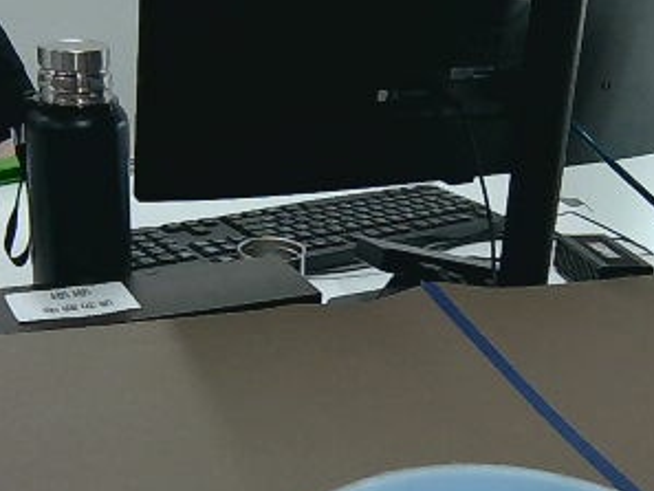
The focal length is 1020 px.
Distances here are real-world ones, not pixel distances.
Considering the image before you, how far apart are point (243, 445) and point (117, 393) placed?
7.8 centimetres

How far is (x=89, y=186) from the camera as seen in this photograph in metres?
0.705

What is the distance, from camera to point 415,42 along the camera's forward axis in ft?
2.380

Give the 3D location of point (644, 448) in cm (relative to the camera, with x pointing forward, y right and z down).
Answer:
(48.3, 15.4, 9.9)

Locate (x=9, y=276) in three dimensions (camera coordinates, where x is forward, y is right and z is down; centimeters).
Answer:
(89.0, -27.2, 2.7)

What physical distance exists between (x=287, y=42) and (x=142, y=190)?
0.446ft

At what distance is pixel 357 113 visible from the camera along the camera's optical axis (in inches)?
28.55

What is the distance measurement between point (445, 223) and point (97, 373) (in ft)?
1.850

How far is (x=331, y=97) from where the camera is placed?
71.1cm

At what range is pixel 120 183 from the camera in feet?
2.341

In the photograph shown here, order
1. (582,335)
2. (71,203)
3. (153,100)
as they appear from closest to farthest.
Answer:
(582,335) < (153,100) < (71,203)

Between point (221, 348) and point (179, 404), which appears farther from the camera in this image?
point (221, 348)

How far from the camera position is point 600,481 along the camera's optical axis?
1.490ft

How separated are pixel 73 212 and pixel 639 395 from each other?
39.6 centimetres

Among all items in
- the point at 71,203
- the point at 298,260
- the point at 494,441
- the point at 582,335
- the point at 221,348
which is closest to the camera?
the point at 494,441

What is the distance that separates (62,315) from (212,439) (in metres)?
0.231

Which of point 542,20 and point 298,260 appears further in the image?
point 298,260

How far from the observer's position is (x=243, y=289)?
2.373 ft

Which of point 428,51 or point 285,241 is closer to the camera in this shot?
point 428,51

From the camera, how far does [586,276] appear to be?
36.03 inches

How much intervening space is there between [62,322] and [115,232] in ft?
0.309

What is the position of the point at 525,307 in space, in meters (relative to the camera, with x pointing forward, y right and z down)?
(0.637, 0.126, 0.039)

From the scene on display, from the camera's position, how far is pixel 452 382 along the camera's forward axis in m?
0.535
